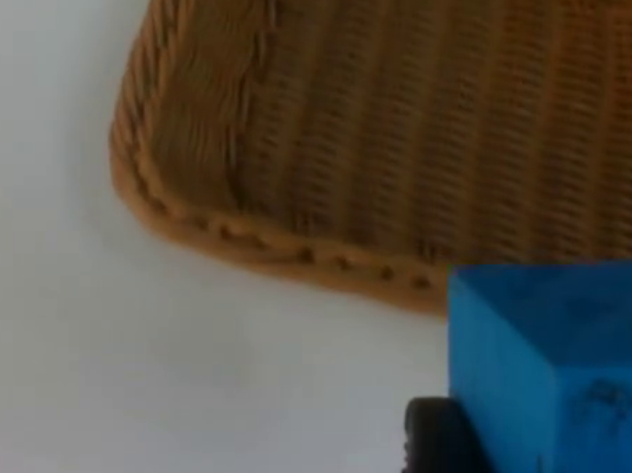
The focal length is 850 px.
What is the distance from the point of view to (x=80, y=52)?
0.348m

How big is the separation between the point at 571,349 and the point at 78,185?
271 mm

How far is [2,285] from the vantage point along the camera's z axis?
31.3cm

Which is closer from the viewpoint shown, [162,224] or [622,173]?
[162,224]

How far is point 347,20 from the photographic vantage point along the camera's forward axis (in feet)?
1.146

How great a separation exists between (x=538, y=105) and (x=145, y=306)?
0.570 ft

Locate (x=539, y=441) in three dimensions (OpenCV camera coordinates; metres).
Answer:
(0.022, 0.020, 0.085)

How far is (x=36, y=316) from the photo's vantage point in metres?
0.310

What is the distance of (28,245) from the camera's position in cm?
31.9

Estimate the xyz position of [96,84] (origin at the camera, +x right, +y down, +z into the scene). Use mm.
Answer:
(-88, -62, 344)

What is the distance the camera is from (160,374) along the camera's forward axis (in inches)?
12.09

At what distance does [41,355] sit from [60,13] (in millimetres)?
143

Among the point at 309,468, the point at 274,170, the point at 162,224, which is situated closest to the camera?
the point at 162,224

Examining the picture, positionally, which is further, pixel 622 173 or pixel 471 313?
pixel 622 173

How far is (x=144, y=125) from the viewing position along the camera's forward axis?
0.874ft

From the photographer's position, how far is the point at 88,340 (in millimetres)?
309

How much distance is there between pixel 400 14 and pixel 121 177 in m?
0.151

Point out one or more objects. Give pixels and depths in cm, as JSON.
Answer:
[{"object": "blue cube", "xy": [603, 398], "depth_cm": 8.1}]
